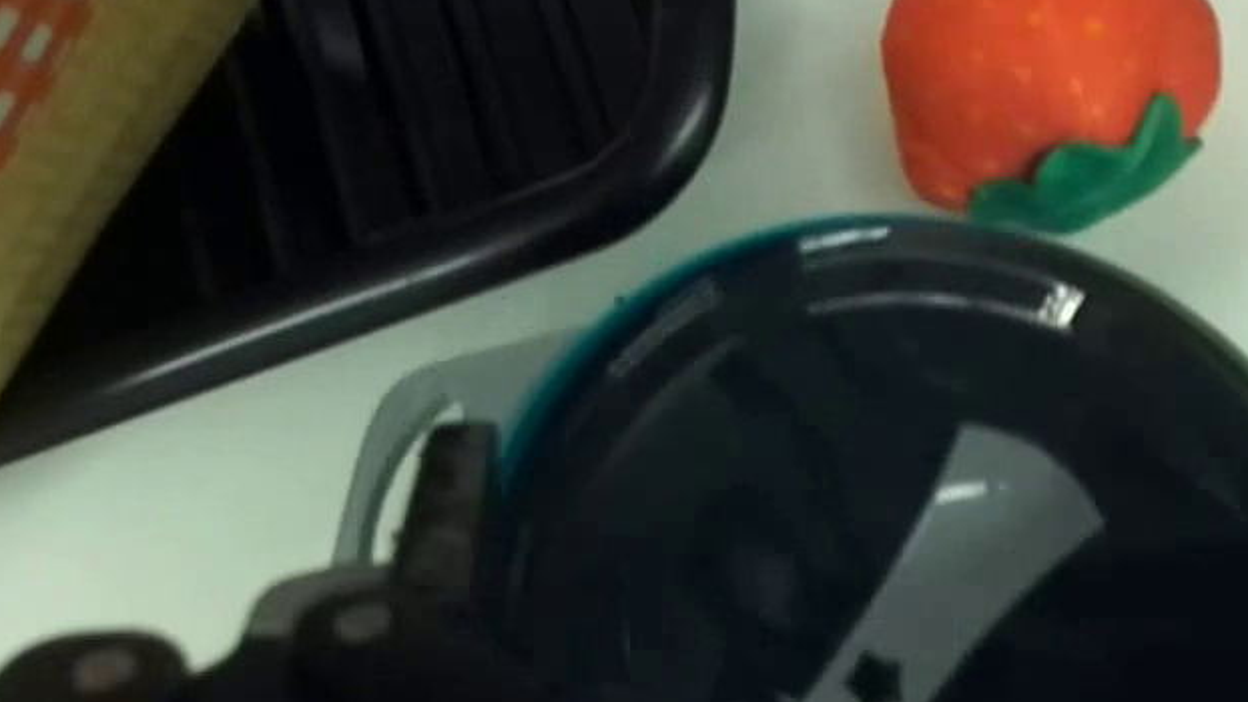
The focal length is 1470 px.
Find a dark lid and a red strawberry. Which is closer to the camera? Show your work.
Dark lid: pixel (829, 470), depth ≈ 17.9 cm
Red strawberry: pixel (1050, 43), depth ≈ 23.0 cm
Comparison: 17.9 < 23.0
Closer: dark lid
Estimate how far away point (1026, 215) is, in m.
0.24
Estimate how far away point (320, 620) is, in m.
0.12
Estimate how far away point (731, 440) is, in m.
0.18
